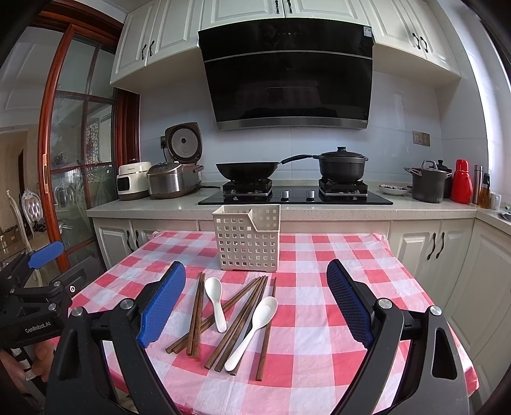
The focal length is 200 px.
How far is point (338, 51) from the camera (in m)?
0.68
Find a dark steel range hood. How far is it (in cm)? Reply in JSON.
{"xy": [293, 71], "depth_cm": 81.2}
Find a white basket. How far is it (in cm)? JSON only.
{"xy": [247, 231], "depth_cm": 42.5}
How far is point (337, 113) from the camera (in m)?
0.94
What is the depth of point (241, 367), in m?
0.21
